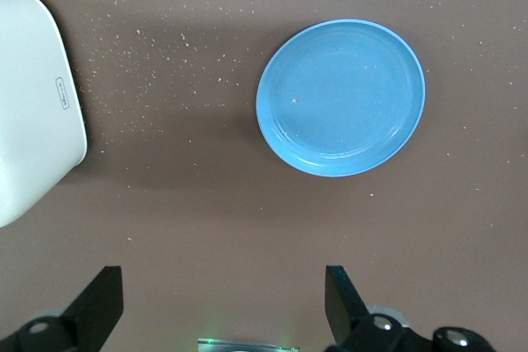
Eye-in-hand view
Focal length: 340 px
Question: how much to nudge the hand left or right for the toaster
[a] left: 8.3 inches
[b] right: 8.3 inches
Answer: [a]

Question: Up-down offset from the TCP line to the toaster, per the wrist camera?
[a] down: 3.3 inches
[b] up: 3.3 inches
Answer: [b]

Question: Estimate how much forward motion is left before the fingertips draw level with the toaster.
[a] 10.2 inches
[b] 6.5 inches
Answer: [b]

